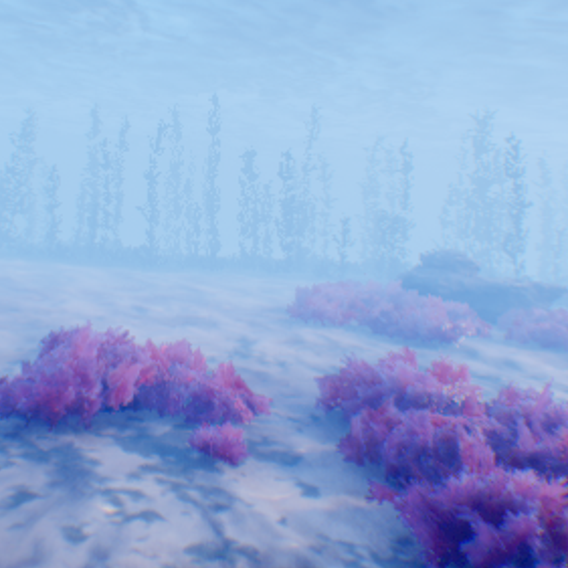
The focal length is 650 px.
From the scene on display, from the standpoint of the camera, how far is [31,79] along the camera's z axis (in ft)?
159

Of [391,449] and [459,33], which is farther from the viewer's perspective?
[459,33]

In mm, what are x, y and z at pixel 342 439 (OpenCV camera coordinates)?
(435, 1241, 5913)

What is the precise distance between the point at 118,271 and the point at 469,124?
45.1m

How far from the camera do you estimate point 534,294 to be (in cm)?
1839

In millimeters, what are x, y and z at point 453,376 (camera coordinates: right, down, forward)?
(1662, 861, 7217)

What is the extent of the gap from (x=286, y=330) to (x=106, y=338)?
19.8ft

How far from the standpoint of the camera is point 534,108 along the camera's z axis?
5105 centimetres

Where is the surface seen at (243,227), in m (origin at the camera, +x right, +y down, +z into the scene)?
(-2.15, -2.95, 31.82)

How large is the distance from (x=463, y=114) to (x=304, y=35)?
24.6 m

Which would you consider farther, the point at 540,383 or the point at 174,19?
the point at 174,19

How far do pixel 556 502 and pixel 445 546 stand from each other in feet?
2.50

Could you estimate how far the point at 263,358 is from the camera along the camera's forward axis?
9.84m

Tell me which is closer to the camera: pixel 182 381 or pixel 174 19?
pixel 182 381

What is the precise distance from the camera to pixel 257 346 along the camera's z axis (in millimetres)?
10779

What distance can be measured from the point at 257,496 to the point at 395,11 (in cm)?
2948

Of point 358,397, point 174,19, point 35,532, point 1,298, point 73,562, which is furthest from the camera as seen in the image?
point 174,19

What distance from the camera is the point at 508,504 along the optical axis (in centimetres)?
452

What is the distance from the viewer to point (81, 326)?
6137 millimetres

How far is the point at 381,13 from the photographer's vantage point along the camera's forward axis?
1194 inches

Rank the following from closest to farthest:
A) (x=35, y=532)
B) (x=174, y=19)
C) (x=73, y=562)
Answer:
(x=73, y=562) < (x=35, y=532) < (x=174, y=19)

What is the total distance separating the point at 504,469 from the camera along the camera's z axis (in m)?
4.94

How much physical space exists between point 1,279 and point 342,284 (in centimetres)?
913
